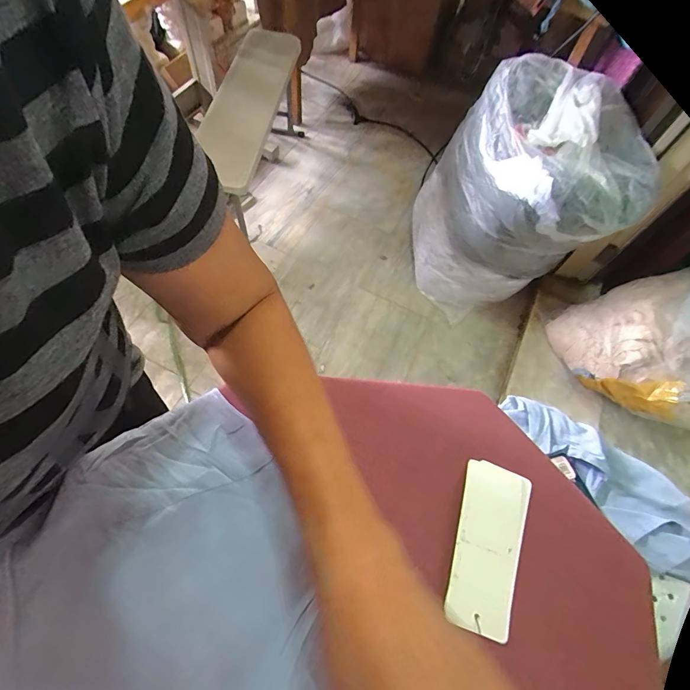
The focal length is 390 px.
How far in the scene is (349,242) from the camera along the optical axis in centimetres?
152.5

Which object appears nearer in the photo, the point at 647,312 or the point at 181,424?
the point at 181,424

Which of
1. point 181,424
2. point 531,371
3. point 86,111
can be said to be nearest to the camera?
point 86,111

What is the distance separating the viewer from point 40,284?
0.148 metres

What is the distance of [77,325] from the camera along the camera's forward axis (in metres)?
0.160

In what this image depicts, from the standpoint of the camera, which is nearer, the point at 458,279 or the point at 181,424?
the point at 181,424

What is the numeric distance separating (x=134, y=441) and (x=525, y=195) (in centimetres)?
105.6

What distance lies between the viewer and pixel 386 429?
0.341m

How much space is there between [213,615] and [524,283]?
139.3 cm

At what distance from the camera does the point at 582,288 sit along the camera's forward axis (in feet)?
4.801

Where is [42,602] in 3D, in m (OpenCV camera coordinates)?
(-0.204, 0.174, 0.260)

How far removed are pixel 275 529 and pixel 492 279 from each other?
3.967ft

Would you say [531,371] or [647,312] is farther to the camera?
[531,371]

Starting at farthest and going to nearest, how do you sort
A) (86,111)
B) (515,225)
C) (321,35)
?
(321,35), (515,225), (86,111)

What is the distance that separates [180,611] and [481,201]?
1149mm

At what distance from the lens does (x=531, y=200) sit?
1023mm

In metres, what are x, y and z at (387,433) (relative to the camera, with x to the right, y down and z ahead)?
(0.037, 0.078, 0.339)

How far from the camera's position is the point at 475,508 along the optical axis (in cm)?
31.2

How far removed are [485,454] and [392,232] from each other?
1.392 m

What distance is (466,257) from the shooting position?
50.12 inches

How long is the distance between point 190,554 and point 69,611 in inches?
3.15

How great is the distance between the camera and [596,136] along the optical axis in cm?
107.6

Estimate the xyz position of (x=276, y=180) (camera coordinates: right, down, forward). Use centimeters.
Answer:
(-28.5, -68.4, 160.7)
